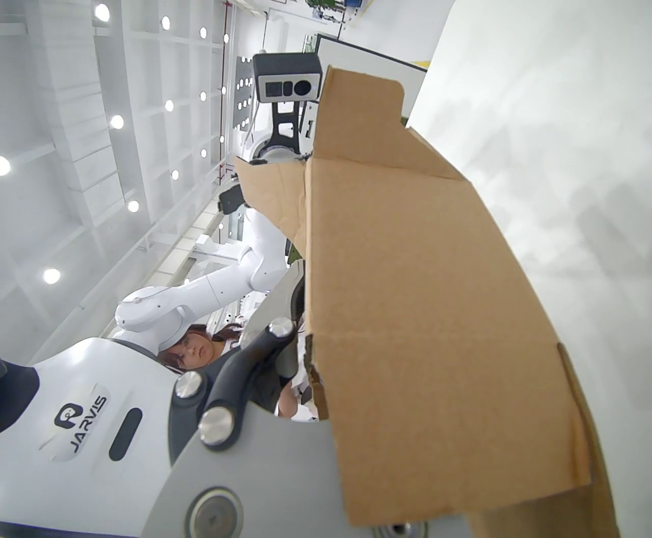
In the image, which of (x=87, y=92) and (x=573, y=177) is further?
(x=87, y=92)

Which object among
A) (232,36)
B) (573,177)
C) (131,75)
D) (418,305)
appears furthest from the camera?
(232,36)

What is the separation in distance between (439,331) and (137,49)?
20.378ft

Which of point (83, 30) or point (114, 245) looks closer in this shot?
point (83, 30)

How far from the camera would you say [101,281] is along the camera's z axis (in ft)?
13.59

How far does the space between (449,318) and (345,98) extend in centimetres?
9.3

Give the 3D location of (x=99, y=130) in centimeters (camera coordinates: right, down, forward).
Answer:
(-374.2, -217.8, 391.9)

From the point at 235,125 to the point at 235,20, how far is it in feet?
8.18

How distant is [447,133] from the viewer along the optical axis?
1.172ft

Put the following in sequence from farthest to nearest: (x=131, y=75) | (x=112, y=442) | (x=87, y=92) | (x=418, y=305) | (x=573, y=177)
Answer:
(x=131, y=75) > (x=87, y=92) > (x=112, y=442) > (x=573, y=177) > (x=418, y=305)

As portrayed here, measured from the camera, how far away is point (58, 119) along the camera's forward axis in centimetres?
327.1

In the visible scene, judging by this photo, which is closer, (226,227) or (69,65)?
(69,65)

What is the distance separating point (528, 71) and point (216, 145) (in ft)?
26.35

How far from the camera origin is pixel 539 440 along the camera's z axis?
0.162ft

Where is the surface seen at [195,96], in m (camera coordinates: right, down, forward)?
(-2.967, -3.931, 5.734)

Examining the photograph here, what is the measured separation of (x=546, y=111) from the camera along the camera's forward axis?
20.2 centimetres

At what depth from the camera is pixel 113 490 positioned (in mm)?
281

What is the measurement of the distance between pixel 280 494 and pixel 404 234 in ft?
0.25

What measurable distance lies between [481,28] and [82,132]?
18.116ft

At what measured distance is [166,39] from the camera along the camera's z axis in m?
4.39

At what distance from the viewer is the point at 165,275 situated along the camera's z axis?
210.46 inches

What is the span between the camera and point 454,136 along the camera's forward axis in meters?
0.34

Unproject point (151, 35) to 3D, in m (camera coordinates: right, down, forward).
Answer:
(-3.001, -4.044, 4.046)
